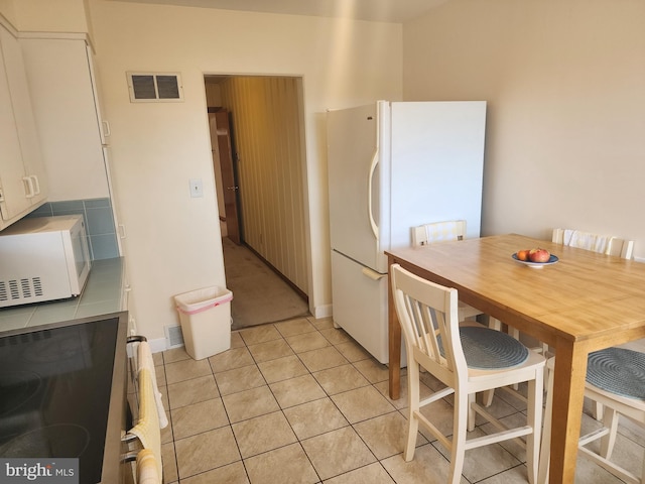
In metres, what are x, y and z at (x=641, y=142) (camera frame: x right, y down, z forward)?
(1.48, -0.46, 1.91)

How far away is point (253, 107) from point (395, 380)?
12.1ft

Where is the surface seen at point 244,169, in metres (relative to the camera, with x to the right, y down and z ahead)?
(-1.09, -1.01, 5.76)

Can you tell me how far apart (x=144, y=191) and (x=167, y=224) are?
29cm

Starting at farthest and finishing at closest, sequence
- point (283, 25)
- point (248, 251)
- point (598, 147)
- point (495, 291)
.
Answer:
point (248, 251) → point (283, 25) → point (598, 147) → point (495, 291)

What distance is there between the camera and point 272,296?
14.0 feet

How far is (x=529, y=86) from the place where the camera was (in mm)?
2422

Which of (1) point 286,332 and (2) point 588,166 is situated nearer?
(2) point 588,166

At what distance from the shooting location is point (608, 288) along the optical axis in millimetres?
1619

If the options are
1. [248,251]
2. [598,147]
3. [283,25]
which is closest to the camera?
[598,147]

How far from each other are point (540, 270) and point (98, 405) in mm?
1792

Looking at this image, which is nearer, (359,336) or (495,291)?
(495,291)

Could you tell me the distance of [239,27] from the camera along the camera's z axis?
9.80 ft

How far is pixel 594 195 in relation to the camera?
2.15 meters

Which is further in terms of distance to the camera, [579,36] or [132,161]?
[132,161]

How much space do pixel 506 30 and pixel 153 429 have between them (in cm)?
276

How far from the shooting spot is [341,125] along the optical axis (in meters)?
2.85

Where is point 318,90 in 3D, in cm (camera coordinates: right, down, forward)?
(-3, -121, 329)

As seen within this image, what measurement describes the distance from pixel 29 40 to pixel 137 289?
5.62 ft

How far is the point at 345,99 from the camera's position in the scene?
11.1 ft

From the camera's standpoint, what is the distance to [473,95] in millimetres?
2834

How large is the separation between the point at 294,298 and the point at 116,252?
6.49 feet

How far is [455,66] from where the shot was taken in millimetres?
2951
